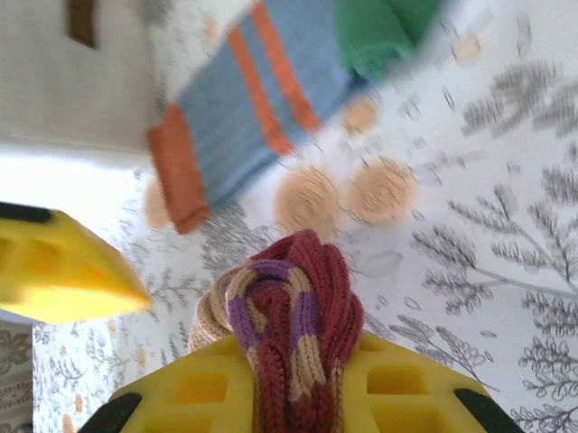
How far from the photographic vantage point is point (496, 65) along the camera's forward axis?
0.126 metres

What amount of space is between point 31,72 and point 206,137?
111 millimetres

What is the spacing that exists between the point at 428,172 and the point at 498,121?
0.098 ft

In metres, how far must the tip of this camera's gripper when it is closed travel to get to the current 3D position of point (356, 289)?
0.075

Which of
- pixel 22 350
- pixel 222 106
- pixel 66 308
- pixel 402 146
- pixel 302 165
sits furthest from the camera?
pixel 22 350

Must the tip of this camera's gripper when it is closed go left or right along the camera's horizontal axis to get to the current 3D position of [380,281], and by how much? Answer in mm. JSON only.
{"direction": "right", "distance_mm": 38}

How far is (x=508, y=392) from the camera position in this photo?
0.406 ft

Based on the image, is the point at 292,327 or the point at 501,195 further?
the point at 501,195

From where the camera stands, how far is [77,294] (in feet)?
0.344

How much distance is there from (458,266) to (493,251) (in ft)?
0.045

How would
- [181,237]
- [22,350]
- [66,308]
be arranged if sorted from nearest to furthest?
[66,308] < [181,237] < [22,350]

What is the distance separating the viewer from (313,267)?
0.289 ft

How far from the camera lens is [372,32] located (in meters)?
0.131

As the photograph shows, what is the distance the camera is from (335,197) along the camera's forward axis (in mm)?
170

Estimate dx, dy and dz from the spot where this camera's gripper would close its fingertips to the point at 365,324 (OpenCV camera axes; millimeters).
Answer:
(32, 14, 67)

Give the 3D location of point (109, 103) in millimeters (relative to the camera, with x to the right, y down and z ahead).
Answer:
(-130, -81, 250)

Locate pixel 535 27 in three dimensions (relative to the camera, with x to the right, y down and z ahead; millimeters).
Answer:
(83, -64, 119)

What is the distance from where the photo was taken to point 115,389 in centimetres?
6.4

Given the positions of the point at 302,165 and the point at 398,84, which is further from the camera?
the point at 302,165

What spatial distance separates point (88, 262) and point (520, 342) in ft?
0.476

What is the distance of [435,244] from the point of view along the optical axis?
5.51 inches

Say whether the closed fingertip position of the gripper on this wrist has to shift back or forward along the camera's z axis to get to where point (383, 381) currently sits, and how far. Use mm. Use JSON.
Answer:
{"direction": "back", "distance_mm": 23}

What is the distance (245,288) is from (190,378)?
0.076 feet

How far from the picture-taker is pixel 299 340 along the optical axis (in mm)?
73

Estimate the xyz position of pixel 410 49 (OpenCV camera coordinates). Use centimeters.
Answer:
(4.4, -6.2, 13.0)

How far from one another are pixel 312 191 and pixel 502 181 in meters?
0.084

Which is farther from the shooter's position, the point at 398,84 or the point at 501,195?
the point at 398,84
